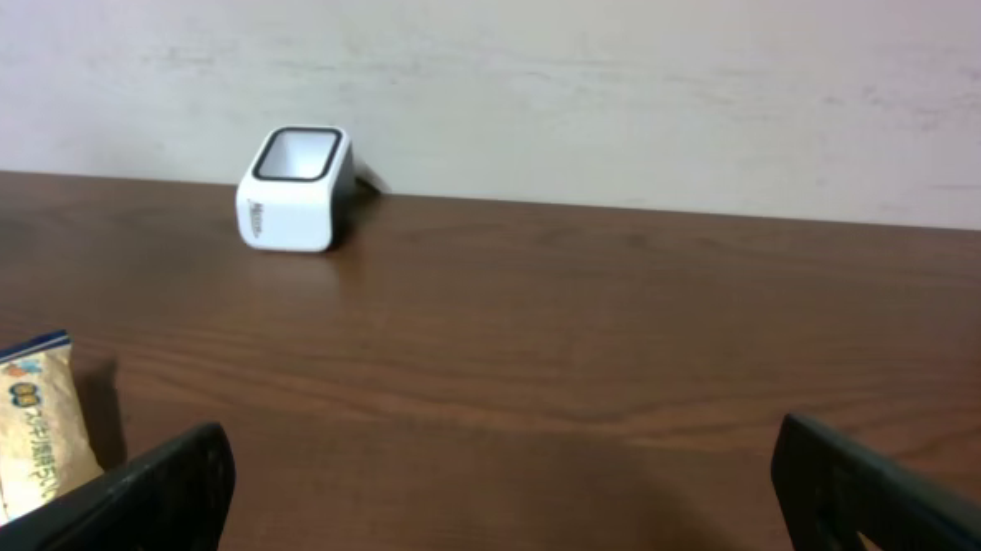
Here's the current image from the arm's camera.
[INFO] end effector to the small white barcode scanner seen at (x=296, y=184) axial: 39.3 centimetres
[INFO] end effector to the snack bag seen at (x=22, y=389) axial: 16.1 centimetres
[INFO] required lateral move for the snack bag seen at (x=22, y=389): left
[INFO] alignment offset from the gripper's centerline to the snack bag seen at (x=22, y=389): left by 25.5 centimetres / down by 10.5 centimetres
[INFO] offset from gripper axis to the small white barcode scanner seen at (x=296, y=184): left by 17.7 centimetres / down by 5.4 centimetres
